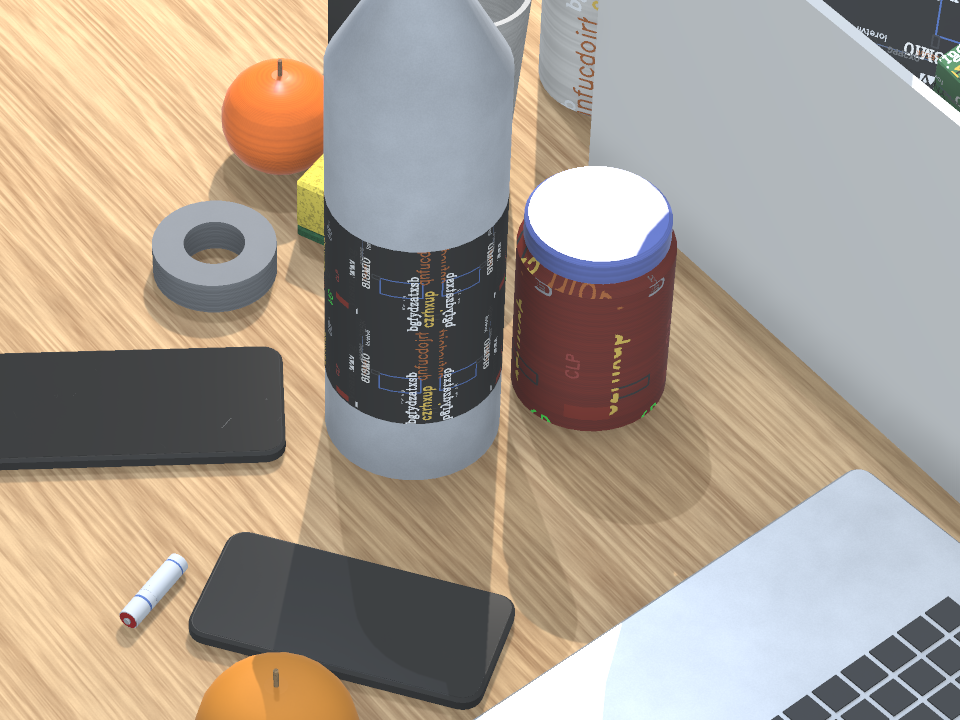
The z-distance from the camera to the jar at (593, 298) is 5.9 feet.
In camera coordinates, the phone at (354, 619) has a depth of 5.8 feet.
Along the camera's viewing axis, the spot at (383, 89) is 5.5 feet out.
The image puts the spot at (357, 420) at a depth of 6.0 feet.
